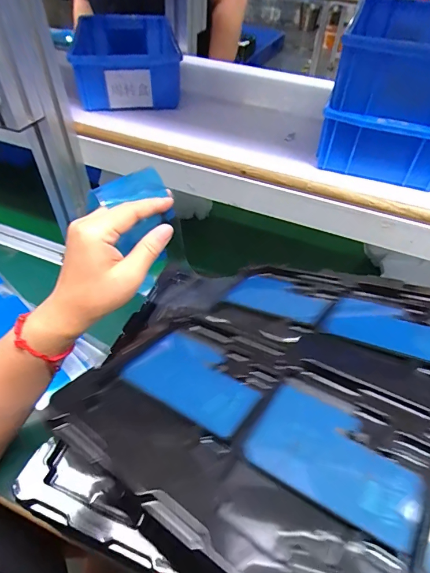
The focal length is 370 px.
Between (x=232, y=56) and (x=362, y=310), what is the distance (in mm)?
921

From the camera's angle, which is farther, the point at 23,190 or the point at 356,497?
the point at 23,190

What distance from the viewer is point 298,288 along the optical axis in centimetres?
36.2

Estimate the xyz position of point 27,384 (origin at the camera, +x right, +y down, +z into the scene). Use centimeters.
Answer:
(-16.9, 8.9, 33.4)

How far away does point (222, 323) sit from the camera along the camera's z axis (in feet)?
1.010

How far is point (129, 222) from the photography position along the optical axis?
30.6cm

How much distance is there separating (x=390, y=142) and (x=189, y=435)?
319 mm

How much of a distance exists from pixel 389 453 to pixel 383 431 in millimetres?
13

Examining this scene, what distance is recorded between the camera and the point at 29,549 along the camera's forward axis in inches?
17.56

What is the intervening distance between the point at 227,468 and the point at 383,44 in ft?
1.114

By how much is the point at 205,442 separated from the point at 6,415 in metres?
0.224

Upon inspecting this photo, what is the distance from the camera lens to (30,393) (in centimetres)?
34.3

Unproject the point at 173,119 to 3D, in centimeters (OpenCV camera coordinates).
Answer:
(-5.5, -22.1, 49.2)

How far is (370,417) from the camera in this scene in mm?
232

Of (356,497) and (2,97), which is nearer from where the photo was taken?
(356,497)

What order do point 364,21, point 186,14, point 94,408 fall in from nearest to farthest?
point 94,408 → point 364,21 → point 186,14

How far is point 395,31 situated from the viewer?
0.440 metres

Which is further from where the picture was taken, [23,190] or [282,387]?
[23,190]

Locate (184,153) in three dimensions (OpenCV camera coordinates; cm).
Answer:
(-3.5, -15.5, 43.2)

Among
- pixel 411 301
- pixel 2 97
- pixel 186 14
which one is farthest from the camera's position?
pixel 186 14

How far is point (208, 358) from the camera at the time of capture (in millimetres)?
275

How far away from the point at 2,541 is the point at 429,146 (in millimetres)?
627

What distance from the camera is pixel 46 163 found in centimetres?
52.5
